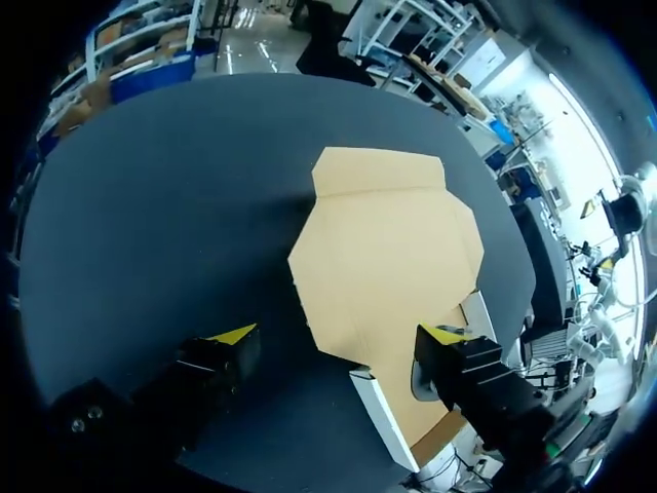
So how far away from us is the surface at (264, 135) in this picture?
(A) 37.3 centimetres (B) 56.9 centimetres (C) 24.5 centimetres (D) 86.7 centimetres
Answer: (C)
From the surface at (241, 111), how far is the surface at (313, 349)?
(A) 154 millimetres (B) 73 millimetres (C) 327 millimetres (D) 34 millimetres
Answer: (C)
